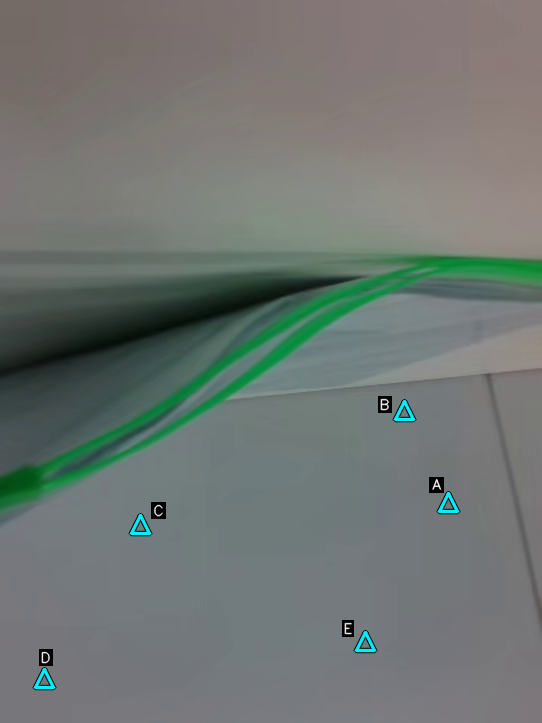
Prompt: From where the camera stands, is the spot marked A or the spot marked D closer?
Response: the spot marked D

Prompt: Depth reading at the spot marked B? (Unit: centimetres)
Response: 54.1 cm

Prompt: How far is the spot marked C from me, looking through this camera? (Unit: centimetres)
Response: 45.3 cm

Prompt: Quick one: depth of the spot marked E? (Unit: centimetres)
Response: 49.2 cm

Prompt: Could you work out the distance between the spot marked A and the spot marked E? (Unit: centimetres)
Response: 12.3 cm

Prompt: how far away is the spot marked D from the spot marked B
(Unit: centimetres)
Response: 31.3 cm

